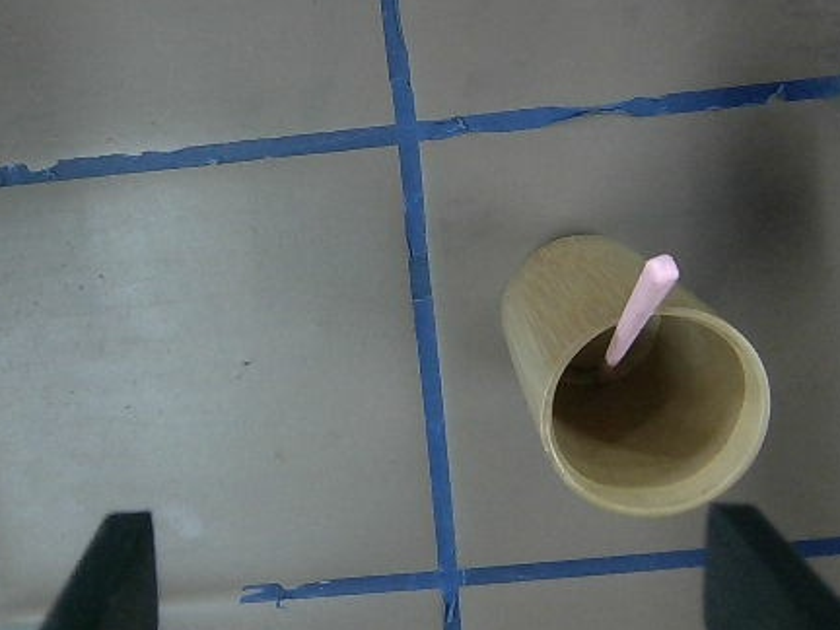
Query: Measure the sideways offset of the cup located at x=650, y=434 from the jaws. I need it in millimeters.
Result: Right 112 mm.
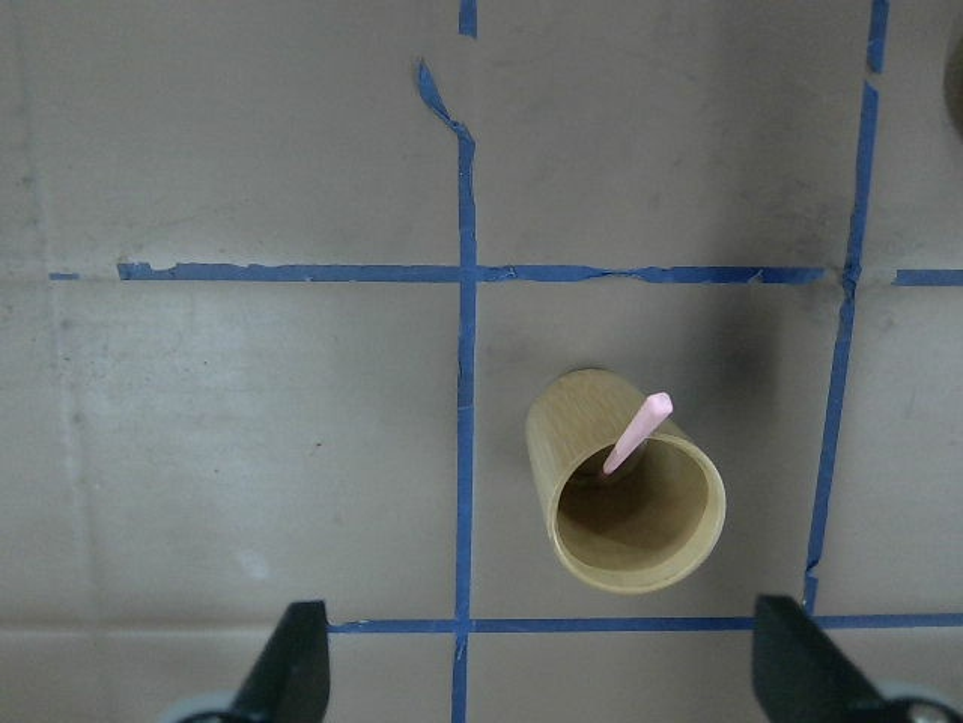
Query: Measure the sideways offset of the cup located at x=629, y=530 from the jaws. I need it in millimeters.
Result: Right 66 mm.
